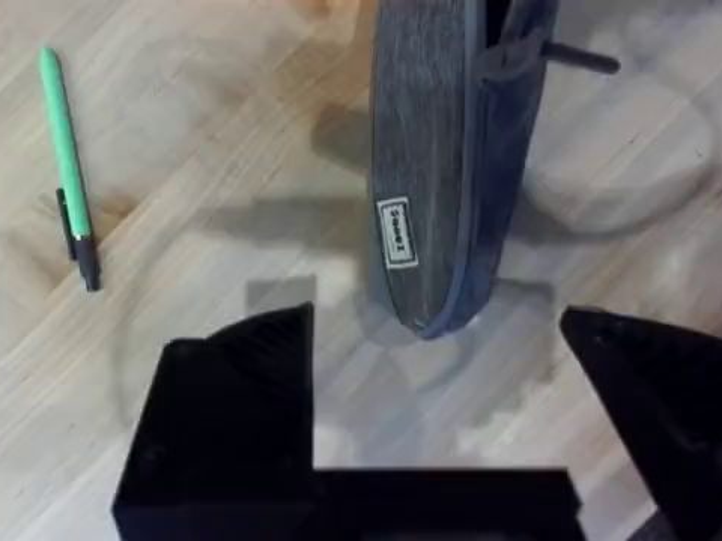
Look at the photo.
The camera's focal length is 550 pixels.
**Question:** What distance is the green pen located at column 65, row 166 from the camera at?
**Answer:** Around 12.1 in.

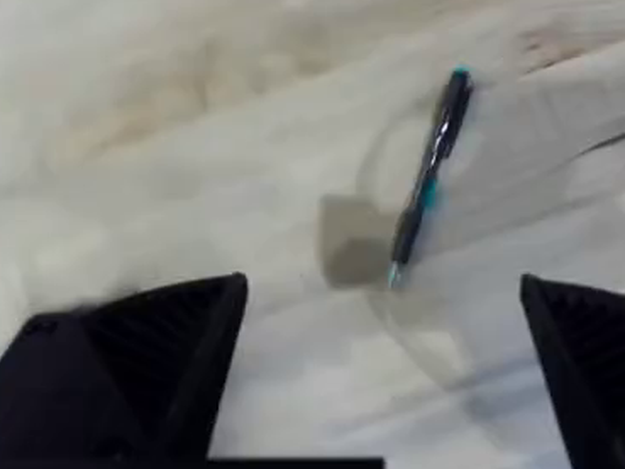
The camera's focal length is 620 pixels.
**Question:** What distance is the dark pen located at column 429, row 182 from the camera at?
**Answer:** Around 15.3 in.

